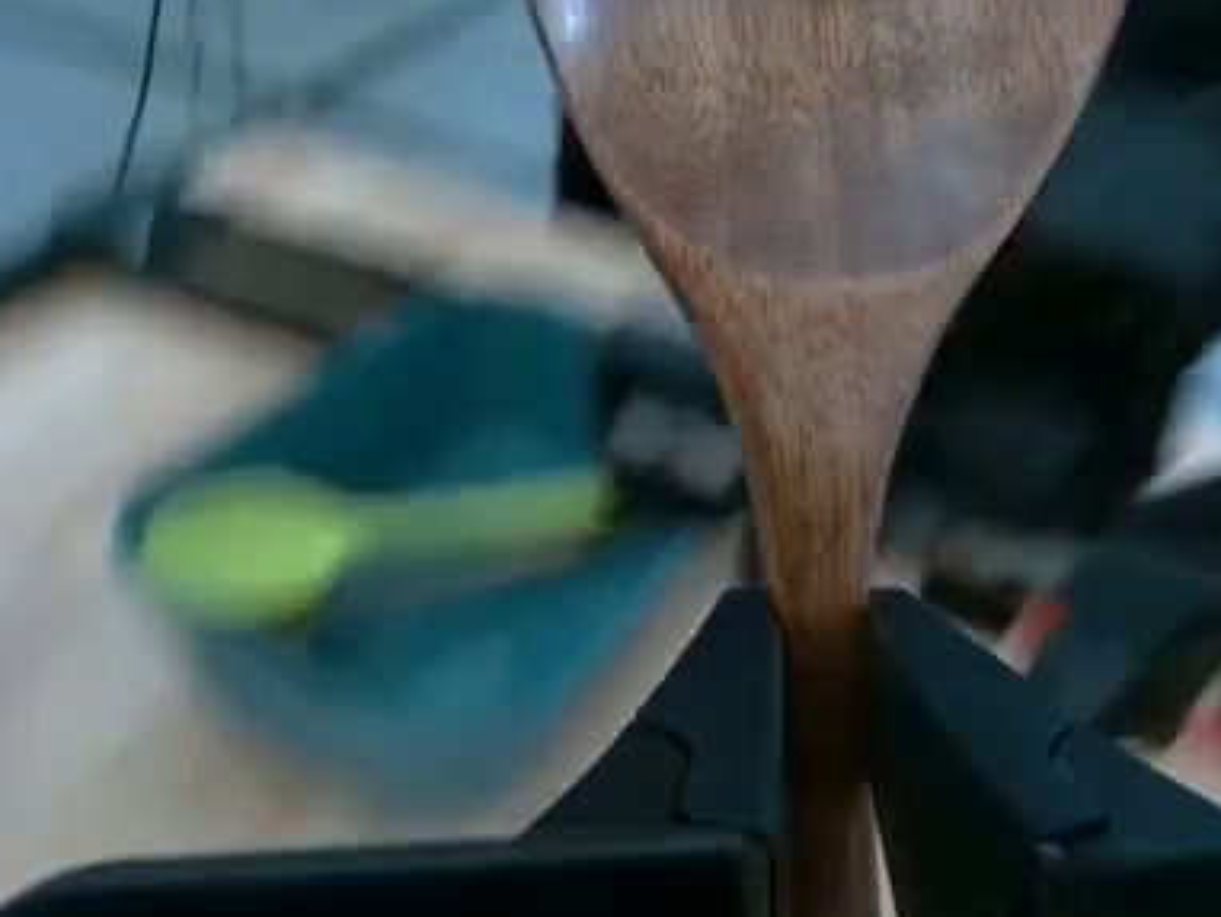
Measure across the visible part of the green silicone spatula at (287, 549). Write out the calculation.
Actual span ~ 15.0 cm
Endpoints: (142, 549), (554, 549)
Span in pixels = 554 - 142 = 412 px
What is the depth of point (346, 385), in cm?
40.8
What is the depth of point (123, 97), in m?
2.391
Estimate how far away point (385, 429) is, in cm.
43.2
